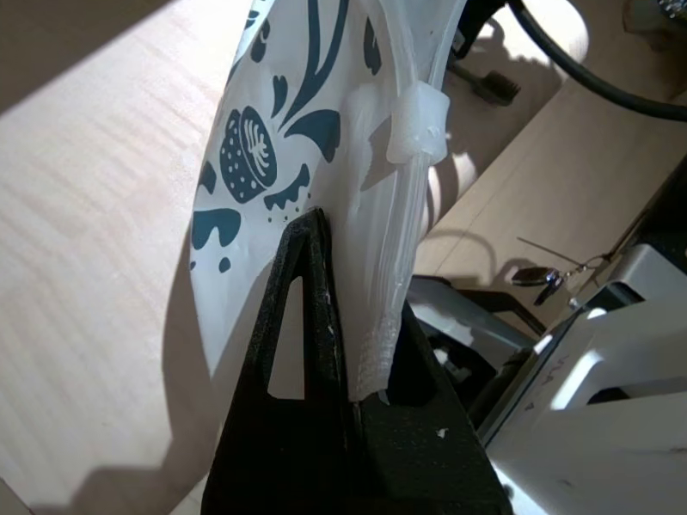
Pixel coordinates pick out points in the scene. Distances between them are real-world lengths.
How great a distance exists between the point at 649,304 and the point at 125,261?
377 mm

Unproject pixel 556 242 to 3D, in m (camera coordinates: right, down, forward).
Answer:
(0.469, -0.035, 1.306)

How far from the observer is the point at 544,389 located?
0.474m

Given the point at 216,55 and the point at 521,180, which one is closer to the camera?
the point at 216,55

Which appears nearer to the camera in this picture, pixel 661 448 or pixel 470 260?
pixel 661 448

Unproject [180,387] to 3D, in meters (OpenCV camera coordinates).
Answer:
(-0.081, 0.064, 0.270)

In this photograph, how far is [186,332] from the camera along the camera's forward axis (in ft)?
0.903

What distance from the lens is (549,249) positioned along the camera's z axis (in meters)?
1.294

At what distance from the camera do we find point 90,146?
0.283m

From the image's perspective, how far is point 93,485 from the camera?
248 mm

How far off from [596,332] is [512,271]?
79.0 cm

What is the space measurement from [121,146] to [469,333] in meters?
0.703

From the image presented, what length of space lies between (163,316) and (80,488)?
8.7 cm

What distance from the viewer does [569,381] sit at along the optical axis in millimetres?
456

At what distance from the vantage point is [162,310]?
27.4 cm

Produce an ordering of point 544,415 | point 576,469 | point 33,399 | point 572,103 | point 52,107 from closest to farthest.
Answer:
point 33,399
point 52,107
point 576,469
point 544,415
point 572,103

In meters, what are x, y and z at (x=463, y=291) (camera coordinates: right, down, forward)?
(0.194, 0.055, 0.949)

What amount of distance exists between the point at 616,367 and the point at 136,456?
1.199ft

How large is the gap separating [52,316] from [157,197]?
8.0cm

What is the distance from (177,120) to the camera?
303 mm

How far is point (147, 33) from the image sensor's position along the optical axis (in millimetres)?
312

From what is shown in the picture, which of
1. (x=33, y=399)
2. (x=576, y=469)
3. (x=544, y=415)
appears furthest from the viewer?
(x=544, y=415)

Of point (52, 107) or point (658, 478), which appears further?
point (658, 478)
